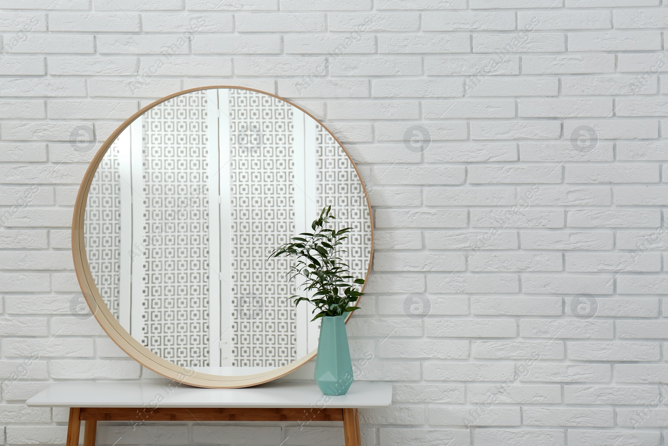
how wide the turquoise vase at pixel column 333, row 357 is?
0.08 meters
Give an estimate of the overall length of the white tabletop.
0.92 meters
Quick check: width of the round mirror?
0.80 meters
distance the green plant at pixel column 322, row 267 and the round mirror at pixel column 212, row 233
0.32 meters
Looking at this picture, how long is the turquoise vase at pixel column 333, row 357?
0.19 meters
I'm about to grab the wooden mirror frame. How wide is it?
0.79 meters
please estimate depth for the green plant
1.65 meters
